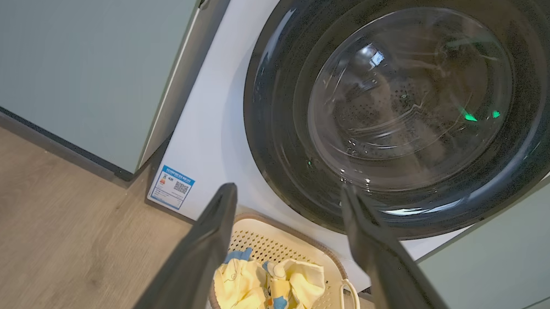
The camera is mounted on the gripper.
Q1. How long would a straight line from the door at (422, 93) to the spot at (518, 252) be in centimetres? Tell me briefly.
A1. Close to 45.2 cm.

Q2. Distance of the spot at (162, 201) from the lens in centimetres? Answer in a sentence.
A2. The depth is 61.1 cm.

Q3. distance camera the door at (422, 93)
Use centimetres. Tell me briefly.
A3. 40.4 cm from the camera.

Q4. Estimate, in the real 3D scene, the distance from the spot at (155, 109) to the spot at (246, 206). Use centimetres. Answer in a sentence.
A4. That's roughly 25.9 cm.

Q5. What's the z-distance of the spot at (518, 252) from the camera in centimetres? Answer in a sentence.
A5. Its depth is about 54.3 cm.

